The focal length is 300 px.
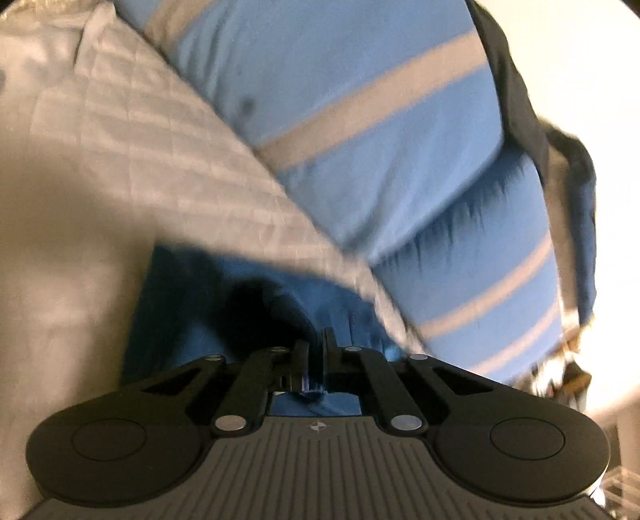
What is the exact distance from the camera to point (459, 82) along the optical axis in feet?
0.866

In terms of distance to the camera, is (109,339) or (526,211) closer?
(109,339)

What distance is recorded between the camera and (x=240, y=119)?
28.3 cm

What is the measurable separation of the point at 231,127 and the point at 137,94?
0.379 feet

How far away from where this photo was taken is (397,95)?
0.263 meters

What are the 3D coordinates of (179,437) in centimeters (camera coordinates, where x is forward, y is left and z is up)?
(5.1, 3.0, -3.7)

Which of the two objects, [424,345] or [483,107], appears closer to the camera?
[483,107]

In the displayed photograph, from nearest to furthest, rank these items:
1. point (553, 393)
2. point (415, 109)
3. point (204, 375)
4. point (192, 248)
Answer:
point (204, 375), point (192, 248), point (415, 109), point (553, 393)

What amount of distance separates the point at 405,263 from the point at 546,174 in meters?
0.307

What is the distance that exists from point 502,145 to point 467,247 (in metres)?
0.174

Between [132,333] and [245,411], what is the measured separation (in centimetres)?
12.3

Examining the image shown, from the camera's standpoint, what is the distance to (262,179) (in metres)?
0.320

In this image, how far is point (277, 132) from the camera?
0.945ft

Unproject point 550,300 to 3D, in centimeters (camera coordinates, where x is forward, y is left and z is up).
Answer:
(49.5, -50.5, -7.2)

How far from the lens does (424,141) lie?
30.1 cm

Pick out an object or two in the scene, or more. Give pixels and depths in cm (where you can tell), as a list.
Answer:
- dark cloth [520, 100]: 32.8 cm
- white quilted bedcover [152, 160]: 20.6 cm
- dark blue garment [192, 304]

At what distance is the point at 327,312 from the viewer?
0.302 m

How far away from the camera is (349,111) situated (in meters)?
0.269
